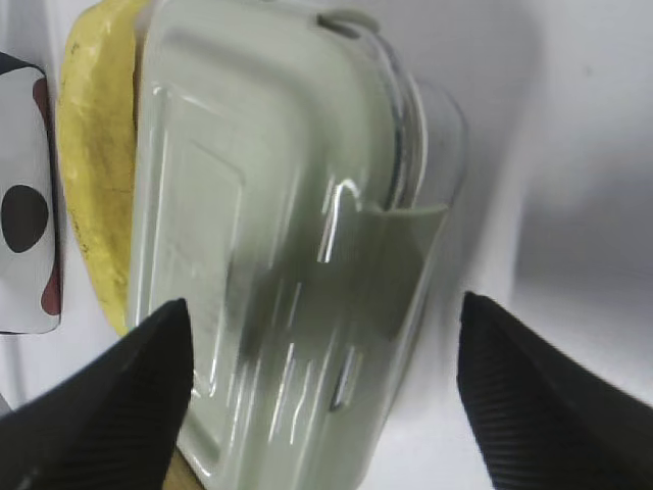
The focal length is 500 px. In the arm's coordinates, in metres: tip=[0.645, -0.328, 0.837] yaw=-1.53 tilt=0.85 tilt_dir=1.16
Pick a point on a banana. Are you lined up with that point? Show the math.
Banana: at (97, 153)
Going straight down, the gripper lands at: (324, 331)
Offset right in the image: about -0.200 m
Offset up in the image: about 0.052 m
Image right, in the arm's axes = (cos(yaw), sin(yaw)) = (cos(-1.53), sin(-1.53)) = (0.041, -0.999)
Image up, in the arm's axes = (-sin(yaw), cos(yaw)) = (0.999, 0.041)
Move = offset right * image right + offset up * image up = -0.200 * (0.041, -0.999) + 0.052 * (0.999, 0.041) = (0.044, 0.202) m
Target = tip + move = (0.645, -0.328) + (0.044, 0.202) = (0.689, -0.126) m
Distance to move = sqrt(0.044^2 + 0.202^2) = 0.207 m
Lined up (within 0.02 m)? 0.207 >= 0.02, so no
